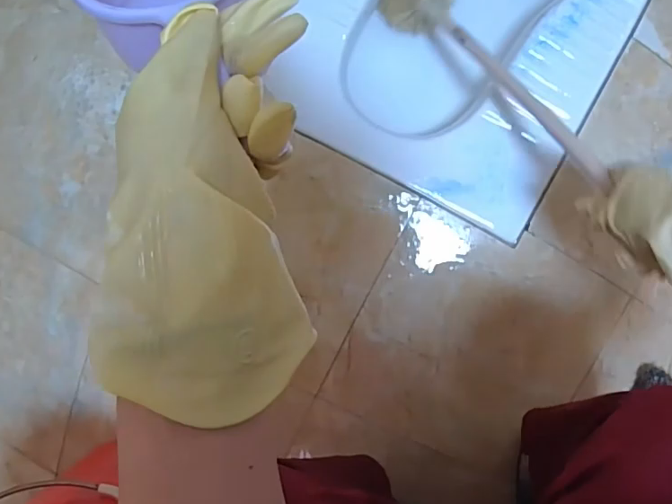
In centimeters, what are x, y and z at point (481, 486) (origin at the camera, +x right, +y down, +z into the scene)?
(18.7, 30.7, 66.5)

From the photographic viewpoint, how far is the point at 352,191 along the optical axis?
65.3 centimetres

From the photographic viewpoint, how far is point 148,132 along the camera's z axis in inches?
8.41

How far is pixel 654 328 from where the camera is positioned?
0.647m

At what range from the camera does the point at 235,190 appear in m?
0.220

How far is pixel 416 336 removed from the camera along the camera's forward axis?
0.661m

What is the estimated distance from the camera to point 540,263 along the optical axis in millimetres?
653

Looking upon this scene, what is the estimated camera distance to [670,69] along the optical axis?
610 mm

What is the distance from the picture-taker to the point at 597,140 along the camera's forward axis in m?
0.627

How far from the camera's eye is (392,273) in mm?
660
